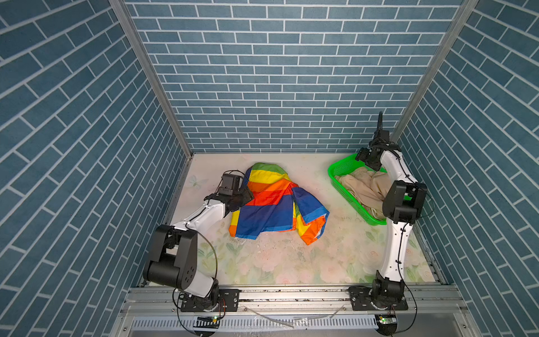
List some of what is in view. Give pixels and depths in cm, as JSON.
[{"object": "aluminium base rail", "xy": [270, 301], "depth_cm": 76.3}]
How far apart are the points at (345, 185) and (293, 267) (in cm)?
43.9
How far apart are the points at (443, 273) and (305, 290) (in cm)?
58.3
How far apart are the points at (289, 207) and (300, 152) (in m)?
0.467
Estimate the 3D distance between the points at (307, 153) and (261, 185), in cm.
40.7
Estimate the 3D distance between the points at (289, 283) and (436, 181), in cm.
75.0
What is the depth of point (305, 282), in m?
0.793
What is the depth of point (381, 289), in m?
0.666
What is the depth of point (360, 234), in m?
0.921
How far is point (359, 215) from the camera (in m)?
0.982
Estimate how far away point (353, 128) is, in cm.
115.3
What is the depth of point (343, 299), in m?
0.765
